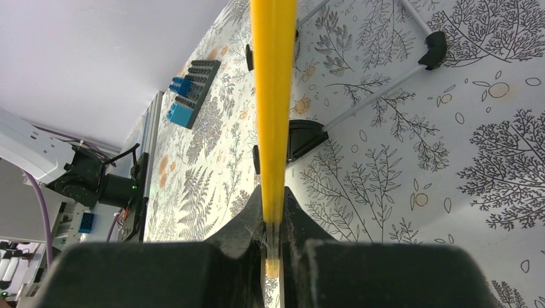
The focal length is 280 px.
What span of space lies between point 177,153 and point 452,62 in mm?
428

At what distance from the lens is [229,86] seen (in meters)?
0.417

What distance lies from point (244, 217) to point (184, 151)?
400 mm

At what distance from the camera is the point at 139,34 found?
0.626 meters

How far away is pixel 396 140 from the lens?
0.185 m

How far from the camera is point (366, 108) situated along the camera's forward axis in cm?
21.3

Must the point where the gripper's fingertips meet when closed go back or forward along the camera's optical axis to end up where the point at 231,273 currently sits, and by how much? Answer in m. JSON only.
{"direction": "back", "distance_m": 0.108}

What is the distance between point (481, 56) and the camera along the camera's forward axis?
0.161m

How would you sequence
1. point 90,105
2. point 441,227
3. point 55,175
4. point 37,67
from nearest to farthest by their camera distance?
point 441,227 < point 55,175 < point 37,67 < point 90,105

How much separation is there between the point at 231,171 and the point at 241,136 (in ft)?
0.146

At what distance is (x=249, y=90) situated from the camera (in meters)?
0.365

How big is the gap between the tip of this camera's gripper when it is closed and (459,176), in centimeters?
10.1

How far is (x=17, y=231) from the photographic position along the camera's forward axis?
1.898 metres

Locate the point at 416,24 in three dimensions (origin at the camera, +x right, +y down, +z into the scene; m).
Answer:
(0.104, -0.098, 0.203)

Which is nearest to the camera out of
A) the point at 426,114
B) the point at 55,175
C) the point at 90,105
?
the point at 426,114

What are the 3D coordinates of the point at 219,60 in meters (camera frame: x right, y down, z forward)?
(-0.097, -0.169, 0.483)

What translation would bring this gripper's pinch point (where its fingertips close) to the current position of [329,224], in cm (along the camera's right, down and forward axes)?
(4.1, 3.1, 5.5)

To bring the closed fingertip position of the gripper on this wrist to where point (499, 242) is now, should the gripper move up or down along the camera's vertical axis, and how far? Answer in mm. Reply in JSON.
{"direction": "down", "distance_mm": 22}

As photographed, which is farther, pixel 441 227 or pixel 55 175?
pixel 55 175

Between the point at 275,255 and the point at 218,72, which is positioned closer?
the point at 275,255

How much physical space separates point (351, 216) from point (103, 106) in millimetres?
797

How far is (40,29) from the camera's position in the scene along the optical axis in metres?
0.582

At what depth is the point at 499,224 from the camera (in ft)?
0.430

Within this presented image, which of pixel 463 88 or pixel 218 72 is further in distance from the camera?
pixel 218 72

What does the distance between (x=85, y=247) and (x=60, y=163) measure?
543 mm

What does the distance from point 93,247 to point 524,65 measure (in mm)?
198

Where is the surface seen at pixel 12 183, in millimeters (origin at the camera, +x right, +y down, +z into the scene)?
(-1653, 167, 1730)
